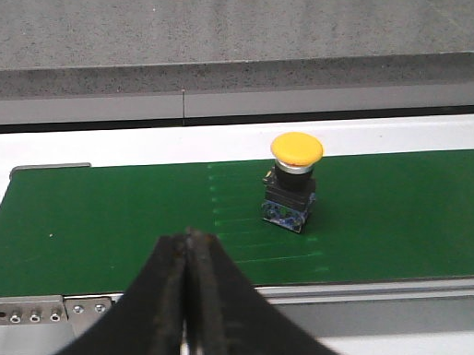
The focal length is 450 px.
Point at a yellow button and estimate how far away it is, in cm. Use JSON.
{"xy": [294, 148], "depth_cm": 35.5}
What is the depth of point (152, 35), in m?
0.630
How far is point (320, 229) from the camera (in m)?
0.375
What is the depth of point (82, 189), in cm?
42.3
